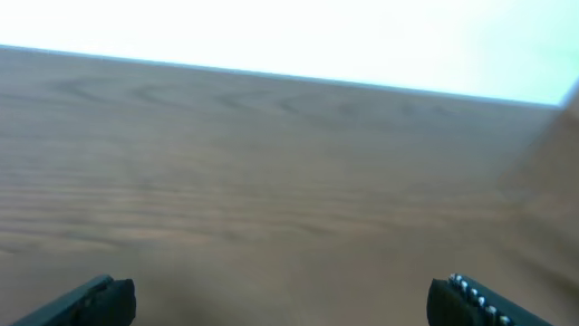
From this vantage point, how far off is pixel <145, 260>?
0.286m

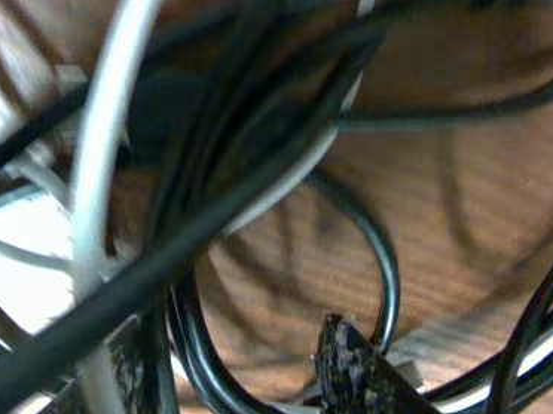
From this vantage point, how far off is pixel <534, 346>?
0.138m

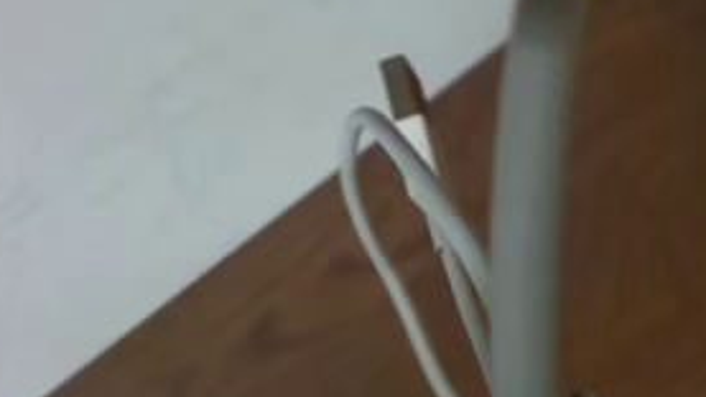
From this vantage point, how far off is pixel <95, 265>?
0.617m

